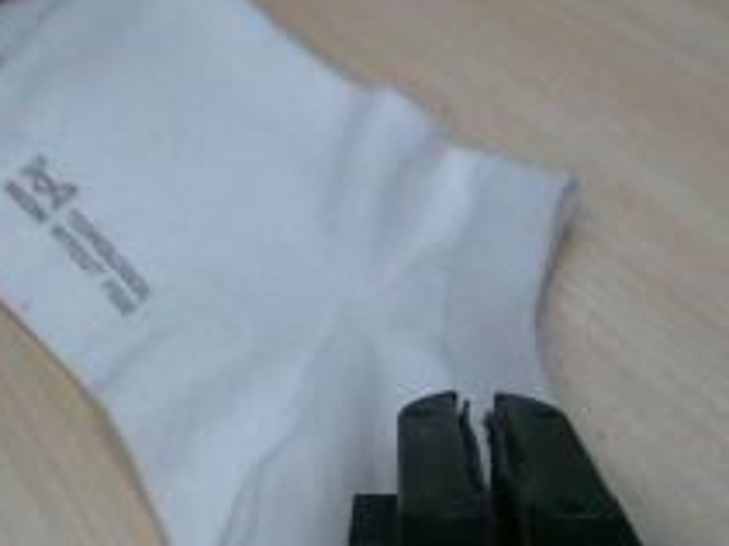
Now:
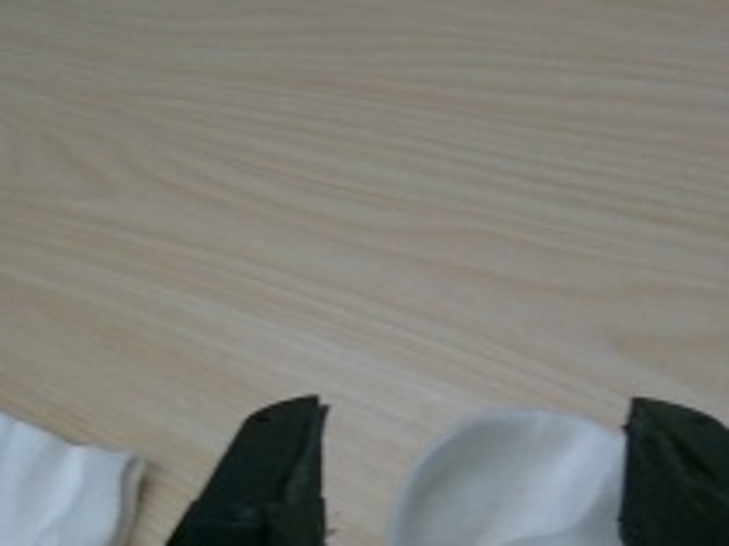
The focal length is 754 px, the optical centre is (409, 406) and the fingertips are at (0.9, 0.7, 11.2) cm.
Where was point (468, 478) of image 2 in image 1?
out of view
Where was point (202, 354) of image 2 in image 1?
[641, 60]
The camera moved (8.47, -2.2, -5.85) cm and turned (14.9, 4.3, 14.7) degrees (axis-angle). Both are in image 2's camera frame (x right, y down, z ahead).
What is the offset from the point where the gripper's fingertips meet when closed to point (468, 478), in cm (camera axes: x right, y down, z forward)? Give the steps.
Same point in image 1: out of view, so can't triangulate
Depth by eye ≈ 16.6 cm
Right of the camera = (x − centre x) × depth / focal length = (468 − 409) × 16.6 / 754 = 1.3 cm
Down from the camera = (y − centre y) × depth / focal length = (478 − 406) × 16.6 / 754 = 1.6 cm
Offset = (right, down, depth) − fingertips = (1.3, 1.6, 16.6) − (0.9, 0.7, 11.2) = (0.4, 0.9, 5.4) cm
Between the fingers? no
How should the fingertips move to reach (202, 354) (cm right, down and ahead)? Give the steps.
Same point in image 1: (641, 60)
Lens distortion: small
With the camera's turn undone = (641, 60) rotated by (-14.9, -4.3, -14.7) degrees = (502, 243)
Parallax in x = 502 − 202 = 300 px
Pixels from centre = 502 − 409 = 93 px
Depth = (focal length × move right − pixels from centre × move ahead) / parallax = (754 × 8.47 − 93 × (-5.85)) / 300 = (6386.38 − (-544.05)) / 300 = 6930.43 / 300 = 23.1 cm
Right of the camera = (x − centre x) × depth / focal length = (202 − 409) × 23.1 / 754 = -6.3 cm
Down from the camera = (y − centre y) × depth / focal length = (354 − 406) × 23.1 / 754 = -1.6 cm
Offset = (right, down, depth) − fingertips = (-6.3, -1.6, 23.1) − (0.9, 0.7, 11.2) = (-7.2, -2.3, 11.9) cm
Between the fingers? no
